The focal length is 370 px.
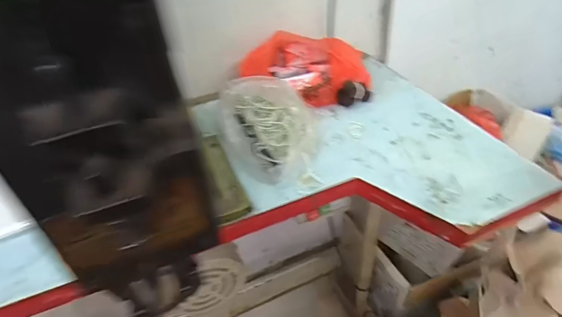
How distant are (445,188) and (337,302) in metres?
0.762

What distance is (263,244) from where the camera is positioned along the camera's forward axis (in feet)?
3.830

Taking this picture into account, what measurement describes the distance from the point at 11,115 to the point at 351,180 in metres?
0.471

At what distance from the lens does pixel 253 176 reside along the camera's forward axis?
55.1 cm

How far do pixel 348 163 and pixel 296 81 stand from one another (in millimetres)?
207

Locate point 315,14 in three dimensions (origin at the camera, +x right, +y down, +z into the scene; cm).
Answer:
(7.4, -30.3, 78.4)

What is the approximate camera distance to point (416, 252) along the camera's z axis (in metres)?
0.986

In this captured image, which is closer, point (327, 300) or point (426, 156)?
point (426, 156)

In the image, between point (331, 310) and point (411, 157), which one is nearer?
point (411, 157)

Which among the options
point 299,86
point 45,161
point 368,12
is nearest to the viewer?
point 45,161

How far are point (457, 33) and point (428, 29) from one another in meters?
0.112

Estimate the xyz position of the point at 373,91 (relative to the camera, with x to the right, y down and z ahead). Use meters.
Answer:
(0.176, -0.126, 0.705)

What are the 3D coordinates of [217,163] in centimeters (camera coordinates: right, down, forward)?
(-9.4, 0.7, 54.6)

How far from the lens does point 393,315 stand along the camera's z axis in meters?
1.029

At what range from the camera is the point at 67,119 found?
4.78 inches

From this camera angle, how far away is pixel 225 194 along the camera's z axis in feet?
1.676

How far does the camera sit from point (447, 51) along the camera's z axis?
1529 millimetres

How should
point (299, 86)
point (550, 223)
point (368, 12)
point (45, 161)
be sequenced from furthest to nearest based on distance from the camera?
point (550, 223)
point (368, 12)
point (299, 86)
point (45, 161)

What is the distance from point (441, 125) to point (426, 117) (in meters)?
0.031

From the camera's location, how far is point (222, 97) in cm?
57.4

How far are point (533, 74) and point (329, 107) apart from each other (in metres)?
1.229

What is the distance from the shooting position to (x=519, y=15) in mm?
1359

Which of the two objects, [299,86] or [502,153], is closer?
[502,153]
